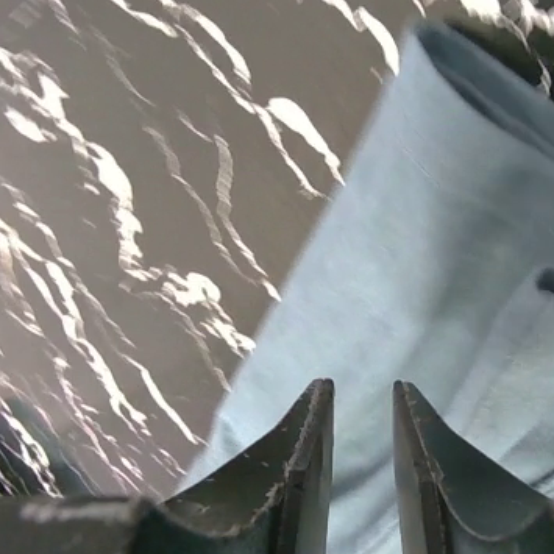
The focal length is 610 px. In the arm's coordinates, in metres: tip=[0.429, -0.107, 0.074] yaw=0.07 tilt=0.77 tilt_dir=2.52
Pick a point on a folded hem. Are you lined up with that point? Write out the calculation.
Folded hem: at (487, 278)
Spot straight below the gripper: (478, 313)
Error right in the image: about 0.003 m
Error up in the image: about 0.013 m
Image right, in the arm's axes = (cos(yaw), sin(yaw)) = (cos(0.07), sin(0.07)) = (0.998, 0.070)
Image up, in the arm's axes = (-sin(yaw), cos(yaw)) = (-0.070, 0.998)
Move = error right * image right + error up * image up = 0.003 * (0.998, 0.070) + 0.013 * (-0.070, 0.998) = (0.002, 0.013) m
Target = tip + move = (0.429, -0.107) + (0.002, 0.013) = (0.431, -0.094) m
Distance to move = sqrt(0.002^2 + 0.013^2) = 0.013 m
Lined up (within 0.02 m)? 0.013 < 0.02, so yes
